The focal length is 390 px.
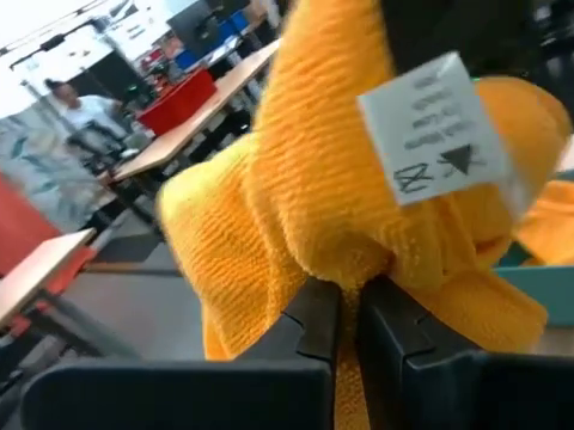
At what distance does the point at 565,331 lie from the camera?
0.382 metres

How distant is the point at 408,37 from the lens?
8.9cm

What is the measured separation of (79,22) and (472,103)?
5116 millimetres

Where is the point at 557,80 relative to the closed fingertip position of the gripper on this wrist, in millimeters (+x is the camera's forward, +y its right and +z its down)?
(1948, 1493, -770)

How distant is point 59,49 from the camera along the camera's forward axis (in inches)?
160.83

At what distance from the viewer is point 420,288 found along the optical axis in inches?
3.72

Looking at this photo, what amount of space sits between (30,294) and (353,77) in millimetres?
2061

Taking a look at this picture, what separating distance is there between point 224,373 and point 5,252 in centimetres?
479.7

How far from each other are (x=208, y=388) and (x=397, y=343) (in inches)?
1.49

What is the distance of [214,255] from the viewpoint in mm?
113

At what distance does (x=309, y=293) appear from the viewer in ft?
0.277

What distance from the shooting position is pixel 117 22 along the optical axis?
174.03 inches

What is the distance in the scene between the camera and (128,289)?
3.469 m

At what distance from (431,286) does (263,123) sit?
5.8cm

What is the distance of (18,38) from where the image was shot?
4039mm

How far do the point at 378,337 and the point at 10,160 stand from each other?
5360 mm

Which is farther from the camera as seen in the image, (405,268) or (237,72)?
(237,72)

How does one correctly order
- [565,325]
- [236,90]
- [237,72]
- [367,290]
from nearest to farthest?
[367,290], [565,325], [236,90], [237,72]

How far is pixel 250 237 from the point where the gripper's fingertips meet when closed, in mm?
30

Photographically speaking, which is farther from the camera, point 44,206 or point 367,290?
point 44,206

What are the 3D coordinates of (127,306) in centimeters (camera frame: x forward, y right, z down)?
(322.0, -129.6, 74.7)

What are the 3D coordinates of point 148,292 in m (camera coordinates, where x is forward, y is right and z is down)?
(3.181, -1.108, 0.623)

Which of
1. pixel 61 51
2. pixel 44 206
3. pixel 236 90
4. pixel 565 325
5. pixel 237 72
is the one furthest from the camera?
pixel 44 206

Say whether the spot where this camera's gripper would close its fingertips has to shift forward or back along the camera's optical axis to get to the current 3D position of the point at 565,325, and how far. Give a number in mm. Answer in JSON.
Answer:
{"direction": "forward", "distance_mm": 274}

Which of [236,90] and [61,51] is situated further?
[61,51]

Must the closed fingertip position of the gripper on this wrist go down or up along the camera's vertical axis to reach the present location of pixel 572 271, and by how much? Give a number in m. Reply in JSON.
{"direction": "down", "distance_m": 0.027}

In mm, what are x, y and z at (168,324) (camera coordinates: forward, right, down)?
(2641, -795, 736)
